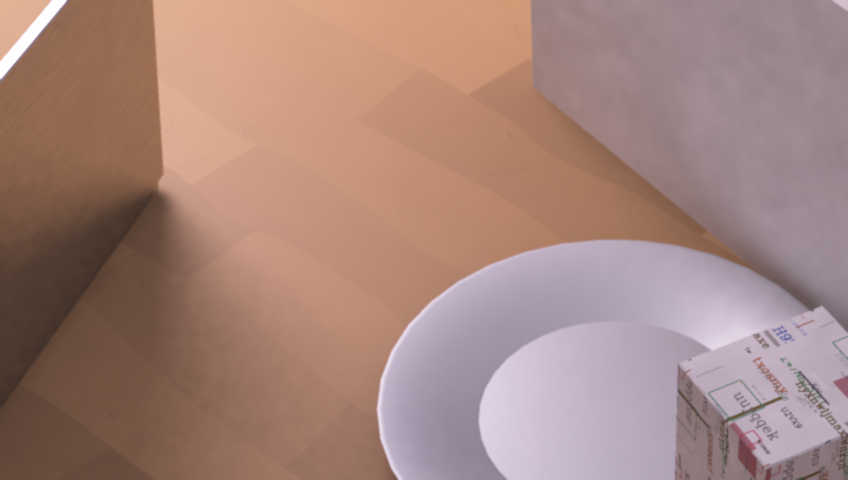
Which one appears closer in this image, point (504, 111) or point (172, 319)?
point (172, 319)

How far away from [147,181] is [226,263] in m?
0.077

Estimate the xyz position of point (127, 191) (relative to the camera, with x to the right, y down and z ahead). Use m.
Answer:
(-0.177, -0.029, 1.395)

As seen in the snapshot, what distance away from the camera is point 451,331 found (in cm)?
131.8

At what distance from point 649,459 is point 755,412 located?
0.873 ft

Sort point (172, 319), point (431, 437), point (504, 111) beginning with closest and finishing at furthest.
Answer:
point (431, 437) < point (172, 319) < point (504, 111)

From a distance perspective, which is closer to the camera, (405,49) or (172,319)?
(172,319)

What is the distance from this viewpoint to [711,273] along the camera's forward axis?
1340mm

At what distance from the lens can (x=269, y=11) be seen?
5.181 ft

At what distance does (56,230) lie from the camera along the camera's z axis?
131.1 centimetres

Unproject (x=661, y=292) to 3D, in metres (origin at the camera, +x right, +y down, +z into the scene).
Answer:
(0.136, 0.030, 1.337)

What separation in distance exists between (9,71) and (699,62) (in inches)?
15.29

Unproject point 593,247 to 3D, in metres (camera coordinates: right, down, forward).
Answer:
(0.099, 0.004, 1.359)

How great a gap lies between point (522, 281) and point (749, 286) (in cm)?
13.0

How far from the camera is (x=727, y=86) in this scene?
4.280 ft

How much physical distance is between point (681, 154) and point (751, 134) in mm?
81

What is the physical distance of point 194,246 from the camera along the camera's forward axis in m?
1.404

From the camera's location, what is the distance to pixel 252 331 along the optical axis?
1.346 m

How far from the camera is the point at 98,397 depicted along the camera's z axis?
4.308 ft

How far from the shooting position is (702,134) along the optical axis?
1.349 m

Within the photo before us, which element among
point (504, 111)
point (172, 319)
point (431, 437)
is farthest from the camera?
point (504, 111)

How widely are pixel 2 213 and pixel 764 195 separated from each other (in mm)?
424
